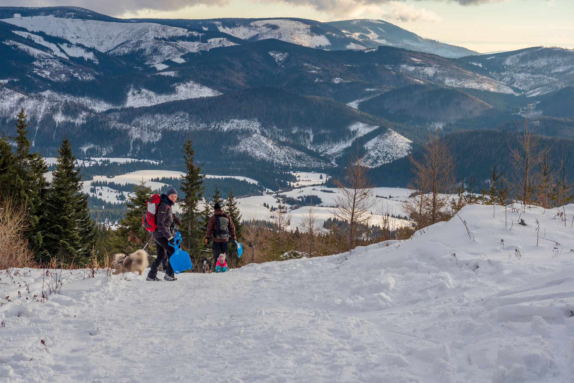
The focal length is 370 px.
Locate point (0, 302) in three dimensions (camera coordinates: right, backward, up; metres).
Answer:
(-5.20, -6.68, -2.00)

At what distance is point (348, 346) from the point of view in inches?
198

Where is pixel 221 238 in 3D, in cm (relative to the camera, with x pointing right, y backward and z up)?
(-216, -1218, -154)

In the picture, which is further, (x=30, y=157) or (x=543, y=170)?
(x=30, y=157)

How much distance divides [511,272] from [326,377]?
389cm

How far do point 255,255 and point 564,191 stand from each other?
2827cm

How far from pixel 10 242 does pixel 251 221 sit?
93.8ft

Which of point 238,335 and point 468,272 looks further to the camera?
point 468,272

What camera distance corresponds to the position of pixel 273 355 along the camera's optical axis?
497cm

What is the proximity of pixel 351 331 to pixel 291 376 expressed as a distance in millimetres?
1428

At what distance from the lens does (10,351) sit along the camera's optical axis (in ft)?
16.3

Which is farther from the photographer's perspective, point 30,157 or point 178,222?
point 30,157

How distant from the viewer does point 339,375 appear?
4.39 meters

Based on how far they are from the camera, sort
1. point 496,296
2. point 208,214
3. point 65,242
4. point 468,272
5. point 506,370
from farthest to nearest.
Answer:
point 208,214, point 65,242, point 468,272, point 496,296, point 506,370

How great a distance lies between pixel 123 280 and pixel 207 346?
4530 millimetres

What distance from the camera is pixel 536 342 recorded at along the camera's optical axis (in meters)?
4.17

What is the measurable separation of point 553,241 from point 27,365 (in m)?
9.35

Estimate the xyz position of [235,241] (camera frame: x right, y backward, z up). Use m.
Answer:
(-1.74, -12.41, -1.69)

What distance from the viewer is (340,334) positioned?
18.0ft

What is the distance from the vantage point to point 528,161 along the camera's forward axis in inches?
798

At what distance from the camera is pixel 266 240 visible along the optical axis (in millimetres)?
36125

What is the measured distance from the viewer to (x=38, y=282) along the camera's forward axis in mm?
8000

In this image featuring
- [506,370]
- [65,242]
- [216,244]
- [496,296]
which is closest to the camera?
[506,370]
